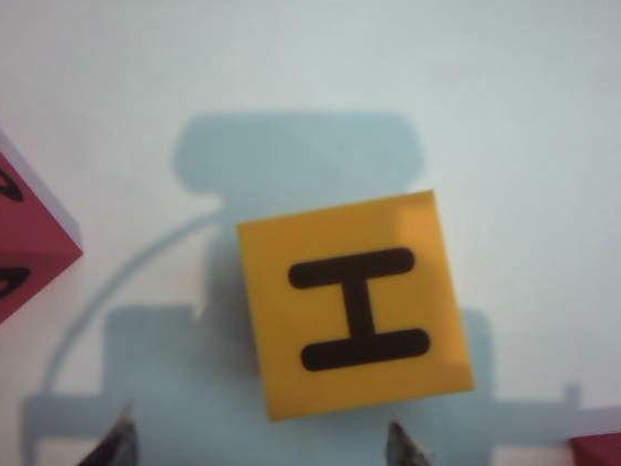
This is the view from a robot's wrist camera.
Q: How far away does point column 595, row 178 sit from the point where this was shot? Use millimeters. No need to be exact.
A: I'd say 171 mm.
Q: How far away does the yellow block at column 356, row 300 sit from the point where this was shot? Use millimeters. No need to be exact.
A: I'd say 121 mm.
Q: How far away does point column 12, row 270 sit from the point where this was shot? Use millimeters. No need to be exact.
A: I'd say 144 mm.
